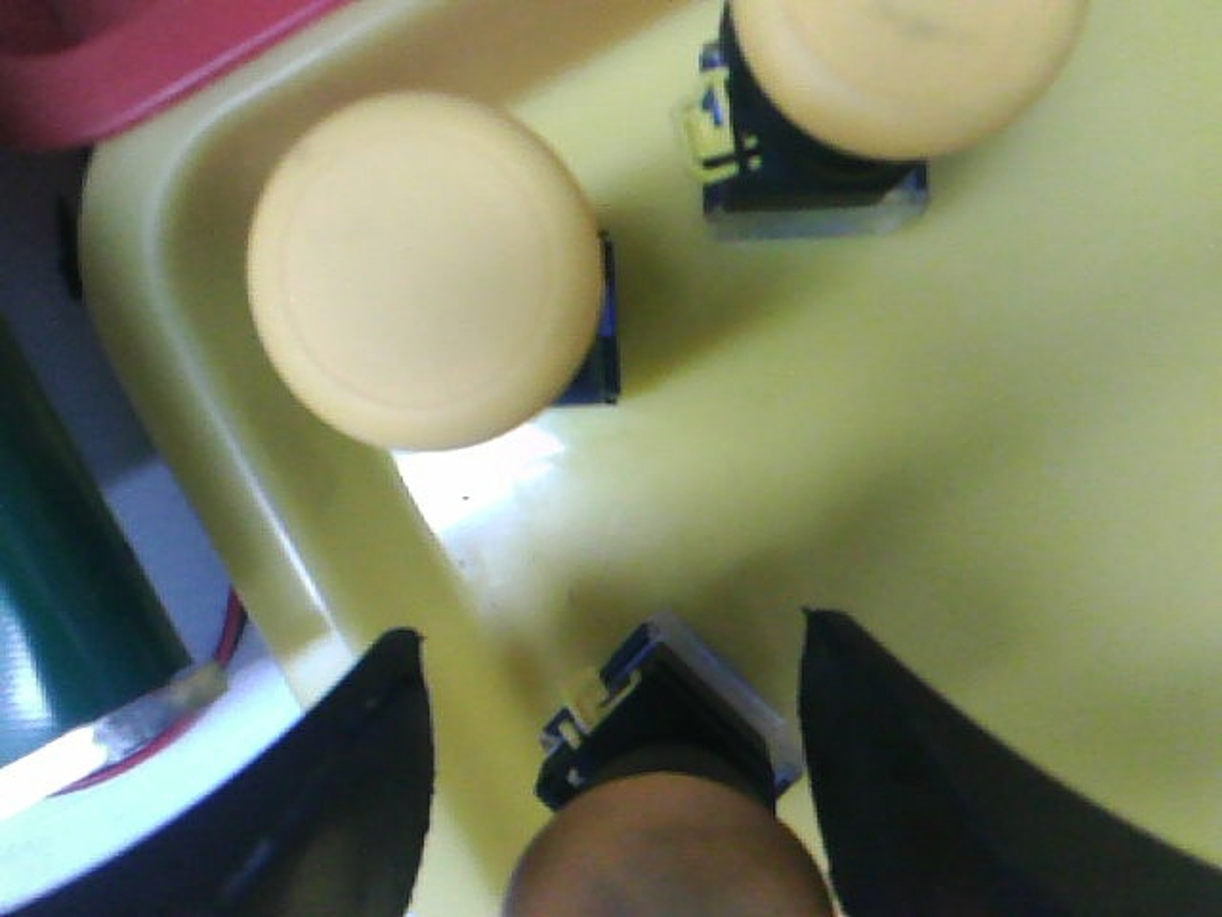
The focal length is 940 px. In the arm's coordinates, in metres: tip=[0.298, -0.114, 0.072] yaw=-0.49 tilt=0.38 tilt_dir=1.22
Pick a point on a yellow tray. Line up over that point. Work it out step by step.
Yellow tray: at (944, 428)
Where the gripper would land: (642, 619)
Error right in the image ≈ 0.057 m
Error up in the image ≈ 0.034 m
Image right, in the arm's axes = (cos(yaw), sin(yaw)) = (cos(-0.49), sin(-0.49)) = (0.882, -0.471)
Image up, in the arm's axes = (-sin(yaw), cos(yaw)) = (0.471, 0.882)
Move = error right · image right + error up · image up = 0.057 · (0.882, -0.471) + 0.034 · (0.471, 0.882) = (0.066, 0.003) m
New position = tip + move = (0.298, -0.114) + (0.066, 0.003) = (0.364, -0.111) m
Distance to move = √(0.066² + 0.003²) = 0.066 m
Lined up before moving (within 0.02 m)? 0.066 ≥ 0.02, so no
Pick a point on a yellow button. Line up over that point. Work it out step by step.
Yellow button: at (426, 253)
Where the gripper would land: (642, 619)
Error right in the image ≈ -0.020 m
Error up in the image ≈ 0.052 m
Image right, in the arm's axes = (cos(yaw), sin(yaw)) = (cos(-0.49), sin(-0.49)) = (0.882, -0.471)
Image up, in the arm's axes = (-sin(yaw), cos(yaw)) = (0.471, 0.882)
Move = error right · image right + error up · image up = -0.020 · (0.882, -0.471) + 0.052 · (0.471, 0.882) = (0.007, 0.055) m
New position = tip + move = (0.298, -0.114) + (0.007, 0.055) = (0.305, -0.059) m
Distance to move = √(0.007² + 0.055²) = 0.055 m
Lined up before moving (within 0.02 m)? 0.055 ≥ 0.02, so no
